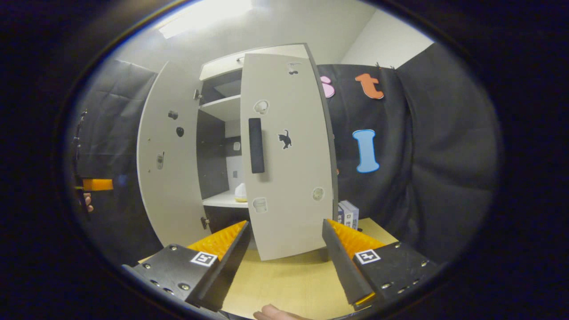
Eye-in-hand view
1. From where this photo was taken, how far away is the spot at pixel 222,156? Reply in plain English.
From the lens, the spot at pixel 222,156 is about 29in away.
2. At what distance from the camera does the spot at pixel 386,146 appear? Reply in plain English.
The spot at pixel 386,146 appears at a camera distance of 31in.
3. Say the depth of the spot at pixel 268,156. Reply in plain English.
The distance between the lens and the spot at pixel 268,156 is 14in.
4. If you measured from the camera, would the spot at pixel 215,243 or the spot at pixel 210,141 be closer? Reply in plain English.
Comparing the spot at pixel 215,243 and the spot at pixel 210,141, the smaller distance from the camera belongs to the spot at pixel 215,243.
5. camera distance: the spot at pixel 190,251 less than the spot at pixel 188,206? Reply YES or NO.
YES
